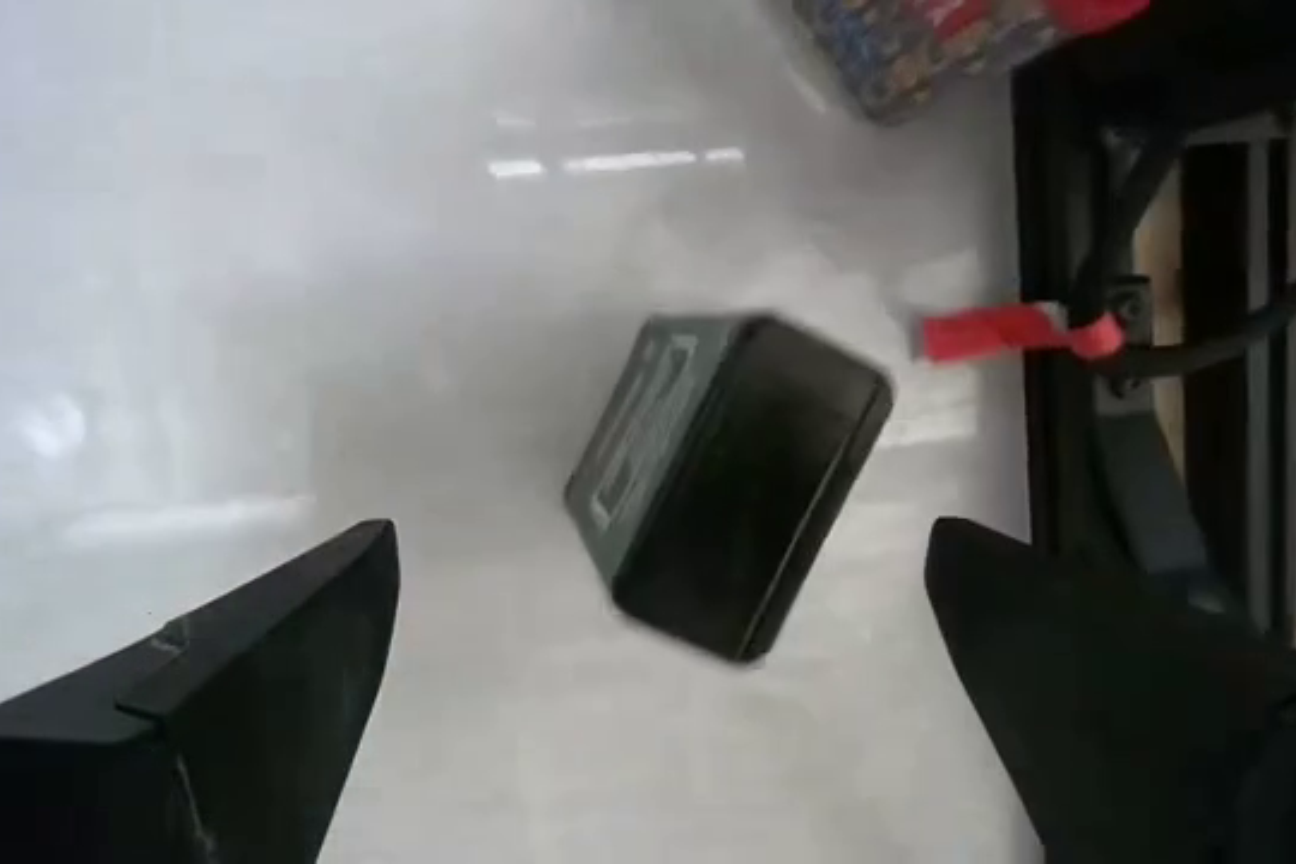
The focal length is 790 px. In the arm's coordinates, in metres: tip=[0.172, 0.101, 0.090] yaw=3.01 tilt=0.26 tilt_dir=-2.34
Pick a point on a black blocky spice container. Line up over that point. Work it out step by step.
Black blocky spice container: at (730, 481)
Going straight down, the gripper lands at: (641, 503)
Gap right in the picture: about 0.015 m
Gap up in the picture: about 0.005 m
Picture right, in the arm's axes = (cos(yaw), sin(yaw)) = (cos(3.01), sin(3.01)) = (-0.991, 0.131)
Picture up, in the arm's axes = (-sin(yaw), cos(yaw)) = (-0.131, -0.991)
Move = gap right * picture right + gap up * picture up = 0.015 * (-0.991, 0.131) + 0.005 * (-0.131, -0.991) = (-0.016, -0.003) m
New position = tip + move = (0.172, 0.101) + (-0.016, -0.003) = (0.156, 0.098) m
Distance to move = sqrt((-0.016)^2 + (-0.003)^2) = 0.016 m
Lined up before the move (within 0.02 m)? 0.016 < 0.02, so yes
